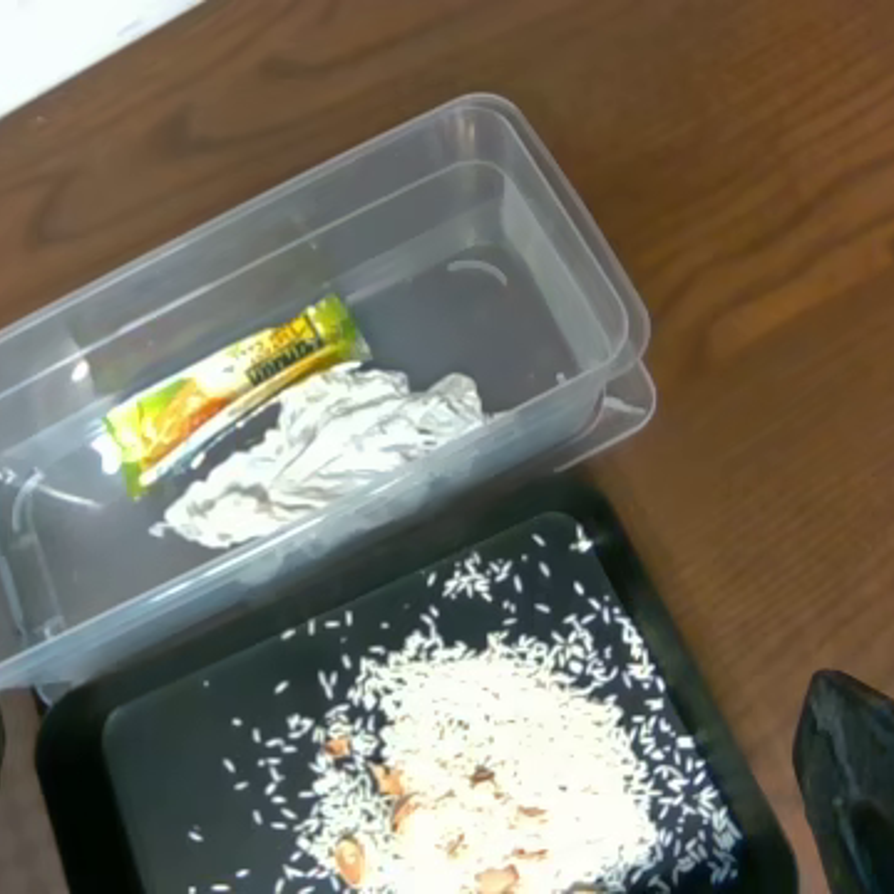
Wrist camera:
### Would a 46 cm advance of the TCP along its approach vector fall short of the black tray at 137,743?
no

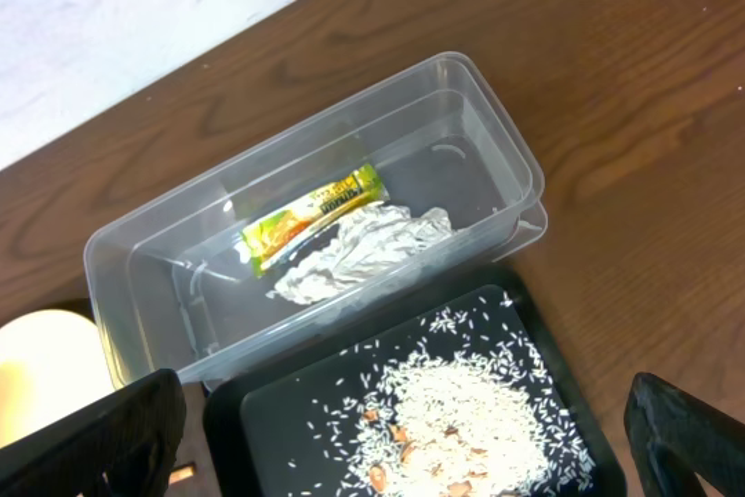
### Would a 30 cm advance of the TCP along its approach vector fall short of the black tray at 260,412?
no

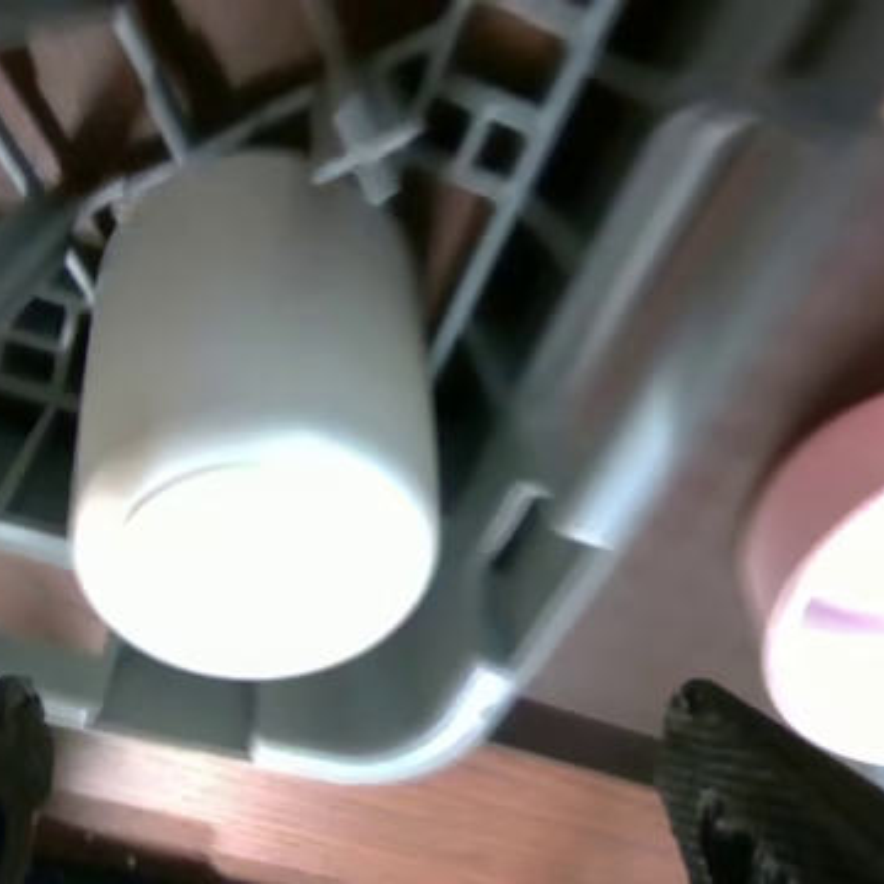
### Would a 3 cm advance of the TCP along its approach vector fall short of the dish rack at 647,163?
yes

